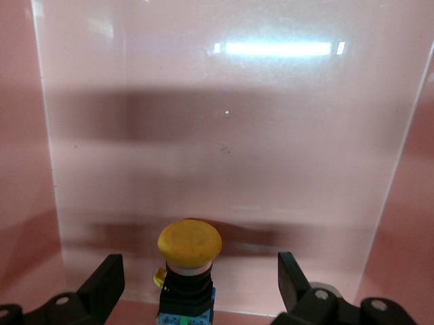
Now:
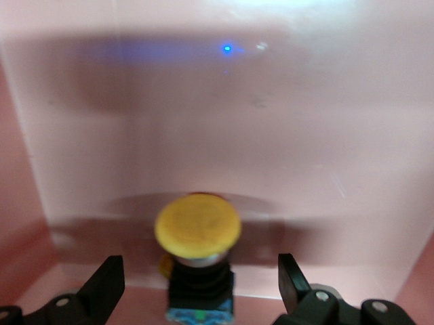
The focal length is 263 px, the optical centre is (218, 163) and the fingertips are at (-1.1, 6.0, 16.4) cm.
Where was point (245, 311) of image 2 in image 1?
[218, 323]
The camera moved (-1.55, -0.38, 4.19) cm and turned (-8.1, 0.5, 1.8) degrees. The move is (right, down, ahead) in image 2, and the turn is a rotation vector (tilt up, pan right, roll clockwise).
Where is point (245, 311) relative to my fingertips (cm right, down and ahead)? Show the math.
Match in image 1: (218, 323)
Lens distortion: small
Corrected for the turn = (218, 323) rotated by (8.1, -0.5, -1.8) degrees = (220, 276)
Disparity in y = 276 − 311 = -35 px
Pixels from centre = 276 − 163 = 113 px
Depth = (focal length × move down − pixels from centre × move ahead) / disparity = (263 × (-0.38) − 113 × 4.19) / (-35) = (-99.94 − 473.47) / (-35) = -573.41 / (-35) = 16.4 cm
Right of the camera = (x − centre x) × depth / focal length = (245 − 218) × 16.4 / 263 = 1.7 cm
Down from the camera = (y − centre y) × depth / focal length = (311 − 163) × 16.4 / 263 = 9.2 cm
From the fingertips = (right, down, depth) − fingertips = (1.7, 9.2, 16.4) − (-1.1, 6.0, 16.4) = (2.8, 3.2, 0.0) cm
Between the fingers? no
